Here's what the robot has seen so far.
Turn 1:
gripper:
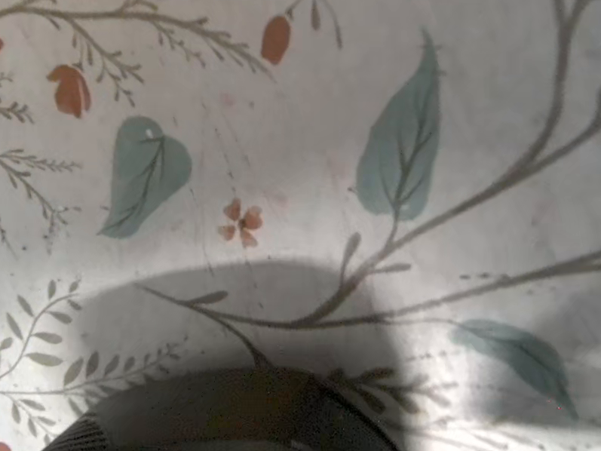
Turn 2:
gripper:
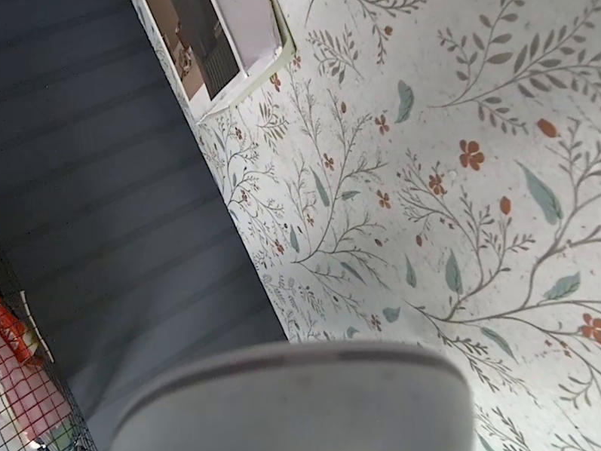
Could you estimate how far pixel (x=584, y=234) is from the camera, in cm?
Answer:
I'd say 22.7 centimetres.
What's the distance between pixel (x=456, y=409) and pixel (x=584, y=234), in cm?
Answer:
Roughly 18.6 centimetres in a straight line.
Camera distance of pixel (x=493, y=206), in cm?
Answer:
Looks like 26.7 centimetres.
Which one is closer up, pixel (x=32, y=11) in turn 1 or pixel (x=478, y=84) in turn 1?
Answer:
It looks like pixel (x=478, y=84) in turn 1 is nearer.
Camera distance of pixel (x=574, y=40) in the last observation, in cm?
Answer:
It's roughly 19.3 centimetres from the lens.
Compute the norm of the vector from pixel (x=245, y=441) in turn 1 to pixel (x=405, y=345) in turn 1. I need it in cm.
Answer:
My estimate is 3.8 centimetres.
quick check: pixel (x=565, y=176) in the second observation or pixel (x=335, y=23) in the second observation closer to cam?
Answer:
Going with pixel (x=565, y=176) in the second observation.
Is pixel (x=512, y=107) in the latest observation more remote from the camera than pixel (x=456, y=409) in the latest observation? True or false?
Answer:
true
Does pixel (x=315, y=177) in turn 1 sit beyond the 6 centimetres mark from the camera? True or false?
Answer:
true
